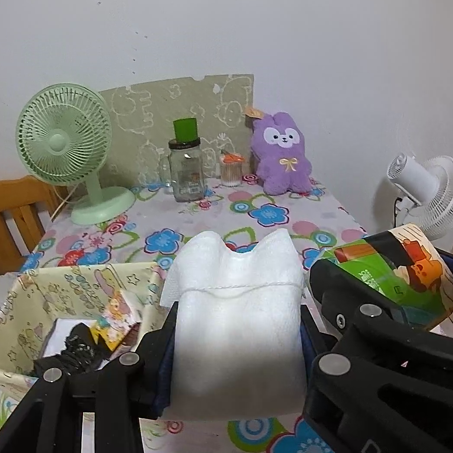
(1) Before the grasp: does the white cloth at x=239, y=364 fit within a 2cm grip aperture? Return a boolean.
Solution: false
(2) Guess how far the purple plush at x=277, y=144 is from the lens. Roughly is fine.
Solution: 60cm
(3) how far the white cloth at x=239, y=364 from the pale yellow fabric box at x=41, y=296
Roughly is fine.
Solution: 33cm
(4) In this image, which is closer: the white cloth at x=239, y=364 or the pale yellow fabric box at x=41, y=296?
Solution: the white cloth
